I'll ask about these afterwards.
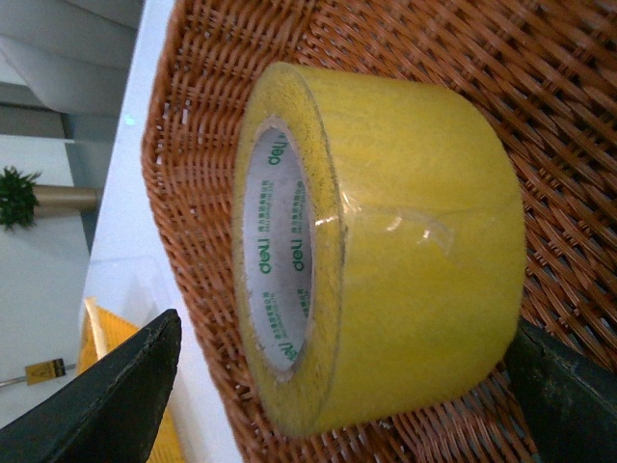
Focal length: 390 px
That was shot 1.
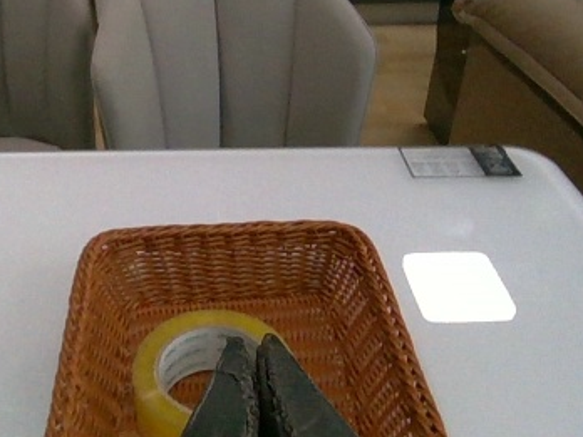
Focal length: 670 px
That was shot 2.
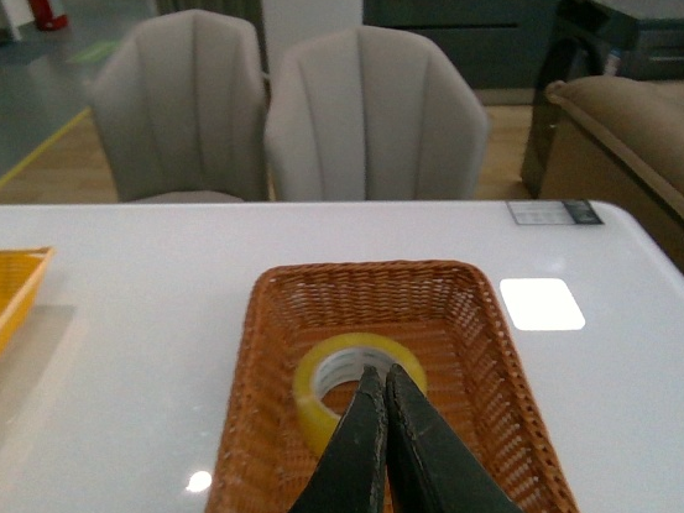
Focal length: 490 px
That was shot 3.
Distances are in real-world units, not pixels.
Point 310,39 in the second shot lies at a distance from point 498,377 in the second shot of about 67.8 centimeters.
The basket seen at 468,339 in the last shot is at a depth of 49.2 centimeters.
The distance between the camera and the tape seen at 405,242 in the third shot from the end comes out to 7.3 centimeters.
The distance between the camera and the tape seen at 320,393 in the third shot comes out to 43.2 centimeters.
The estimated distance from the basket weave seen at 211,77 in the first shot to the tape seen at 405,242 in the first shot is 18.5 centimeters.
